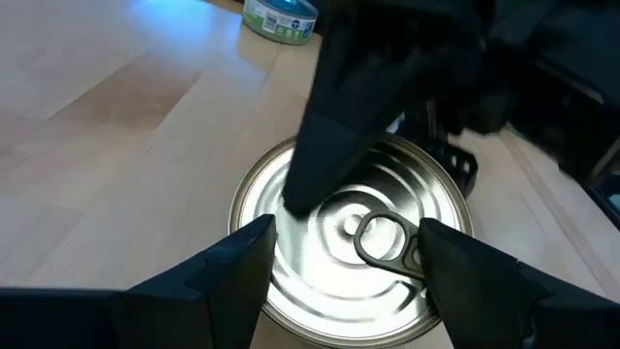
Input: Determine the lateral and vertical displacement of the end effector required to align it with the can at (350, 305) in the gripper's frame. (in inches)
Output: 0.1 inches to the right, 0.7 inches down
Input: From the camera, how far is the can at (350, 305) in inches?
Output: 3.9 inches
